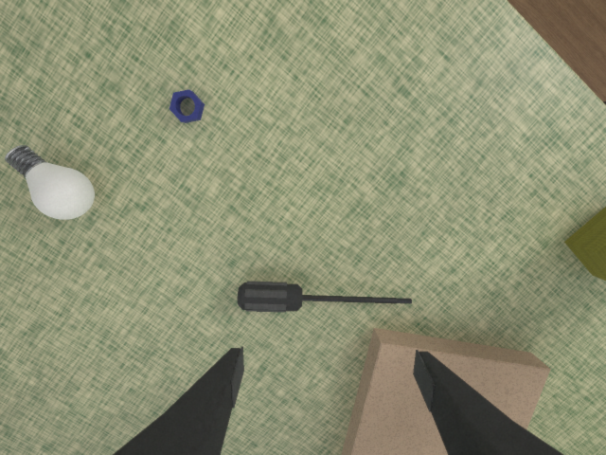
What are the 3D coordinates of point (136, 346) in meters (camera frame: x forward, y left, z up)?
(0.231, 0.114, -0.082)

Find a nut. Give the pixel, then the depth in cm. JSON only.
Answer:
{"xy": [177, 104], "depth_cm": 19.2}

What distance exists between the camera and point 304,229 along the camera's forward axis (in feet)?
0.71

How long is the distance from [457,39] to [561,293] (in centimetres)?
18.3

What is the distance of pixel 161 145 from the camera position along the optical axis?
20.2 centimetres

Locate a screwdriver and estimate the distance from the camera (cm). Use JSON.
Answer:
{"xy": [292, 297], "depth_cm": 20.8}

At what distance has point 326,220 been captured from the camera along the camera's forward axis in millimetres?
215

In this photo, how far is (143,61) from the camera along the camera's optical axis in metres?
0.19

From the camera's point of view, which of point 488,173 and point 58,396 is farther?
point 58,396

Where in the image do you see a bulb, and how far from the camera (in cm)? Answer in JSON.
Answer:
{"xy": [52, 185], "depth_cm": 17.7}

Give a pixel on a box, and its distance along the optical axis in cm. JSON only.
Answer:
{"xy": [401, 406], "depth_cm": 22.5}

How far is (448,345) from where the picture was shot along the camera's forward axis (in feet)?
0.75

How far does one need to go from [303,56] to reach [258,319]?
0.17 m

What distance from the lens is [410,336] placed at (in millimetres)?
230

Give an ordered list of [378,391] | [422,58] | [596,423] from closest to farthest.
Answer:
[422,58], [378,391], [596,423]

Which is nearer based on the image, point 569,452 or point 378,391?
point 378,391

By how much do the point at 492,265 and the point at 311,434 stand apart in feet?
0.59

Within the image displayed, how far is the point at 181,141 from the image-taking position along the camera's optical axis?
20.2cm

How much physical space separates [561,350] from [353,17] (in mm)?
266

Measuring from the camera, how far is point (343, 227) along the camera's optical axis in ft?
0.71

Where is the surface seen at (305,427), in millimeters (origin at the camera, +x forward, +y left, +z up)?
(250, -2, -148)
